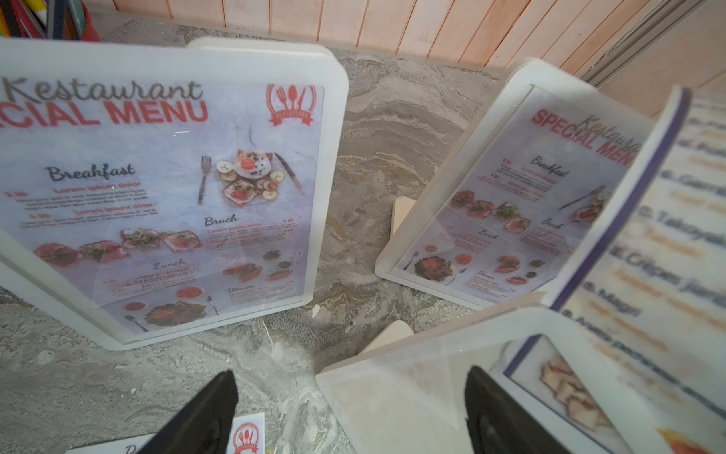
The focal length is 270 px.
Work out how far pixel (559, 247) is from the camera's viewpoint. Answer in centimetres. 23.8
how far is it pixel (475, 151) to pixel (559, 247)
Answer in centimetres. 12.3
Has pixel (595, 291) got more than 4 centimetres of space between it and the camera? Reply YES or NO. YES
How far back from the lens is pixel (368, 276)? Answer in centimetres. 30.0
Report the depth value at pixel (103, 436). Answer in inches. 7.5
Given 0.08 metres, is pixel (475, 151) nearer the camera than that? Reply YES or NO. NO
